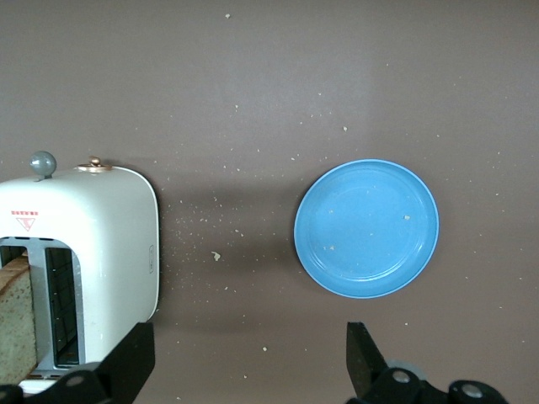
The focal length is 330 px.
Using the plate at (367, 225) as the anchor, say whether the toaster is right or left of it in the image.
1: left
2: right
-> 1
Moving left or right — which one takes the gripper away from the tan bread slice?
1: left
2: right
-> 2
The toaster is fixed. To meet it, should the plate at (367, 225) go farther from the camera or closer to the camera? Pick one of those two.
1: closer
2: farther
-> 1
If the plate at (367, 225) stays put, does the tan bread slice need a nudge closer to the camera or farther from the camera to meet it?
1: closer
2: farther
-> 2
